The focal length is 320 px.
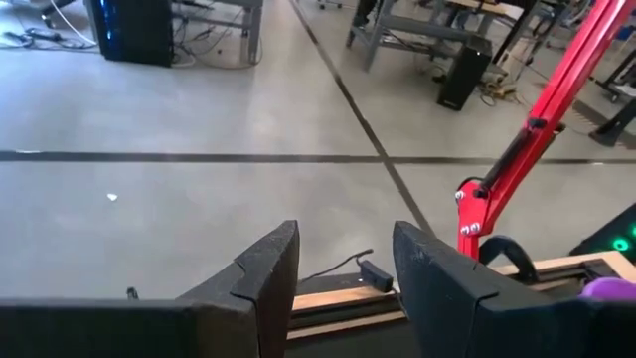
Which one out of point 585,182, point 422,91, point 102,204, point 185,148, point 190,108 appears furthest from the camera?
point 422,91

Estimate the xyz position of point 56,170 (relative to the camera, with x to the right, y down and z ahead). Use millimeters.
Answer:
(-1282, -54, 1545)

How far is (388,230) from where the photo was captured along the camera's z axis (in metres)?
1.776

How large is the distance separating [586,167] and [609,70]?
276.7 centimetres

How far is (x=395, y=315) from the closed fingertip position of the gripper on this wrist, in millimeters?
401

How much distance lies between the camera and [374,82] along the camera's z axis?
3254mm

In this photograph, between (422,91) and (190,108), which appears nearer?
(190,108)

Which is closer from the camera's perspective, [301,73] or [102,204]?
[102,204]

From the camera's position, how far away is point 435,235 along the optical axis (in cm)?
184.5

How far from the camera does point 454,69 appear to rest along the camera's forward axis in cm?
302.7

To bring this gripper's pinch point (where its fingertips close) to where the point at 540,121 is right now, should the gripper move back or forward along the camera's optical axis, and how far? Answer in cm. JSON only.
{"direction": "forward", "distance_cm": 14.6}

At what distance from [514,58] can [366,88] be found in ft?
8.901

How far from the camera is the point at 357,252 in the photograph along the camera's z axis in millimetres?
1618

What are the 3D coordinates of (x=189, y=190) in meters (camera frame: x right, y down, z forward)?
(-0.671, 0.045, 1.648)

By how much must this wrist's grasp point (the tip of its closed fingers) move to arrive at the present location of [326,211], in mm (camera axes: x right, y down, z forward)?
(25, 144, 1663)

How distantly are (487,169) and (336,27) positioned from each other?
9.334 feet

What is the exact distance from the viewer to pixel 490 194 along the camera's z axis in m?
0.294

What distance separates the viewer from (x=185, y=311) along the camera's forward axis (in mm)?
35

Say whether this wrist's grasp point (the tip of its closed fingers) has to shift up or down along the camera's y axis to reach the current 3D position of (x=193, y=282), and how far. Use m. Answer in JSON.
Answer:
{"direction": "down", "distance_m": 0.390}

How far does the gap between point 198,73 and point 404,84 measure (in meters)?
2.049

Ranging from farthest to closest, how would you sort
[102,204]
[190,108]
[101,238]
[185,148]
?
1. [190,108]
2. [185,148]
3. [102,204]
4. [101,238]

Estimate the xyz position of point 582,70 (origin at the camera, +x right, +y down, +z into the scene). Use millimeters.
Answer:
(194, -82, 234)

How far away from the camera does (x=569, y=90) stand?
0.790 feet

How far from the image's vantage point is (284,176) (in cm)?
190.0

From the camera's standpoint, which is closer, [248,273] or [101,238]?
[248,273]

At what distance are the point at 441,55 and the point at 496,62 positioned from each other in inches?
51.24

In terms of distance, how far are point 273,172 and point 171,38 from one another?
1458 millimetres
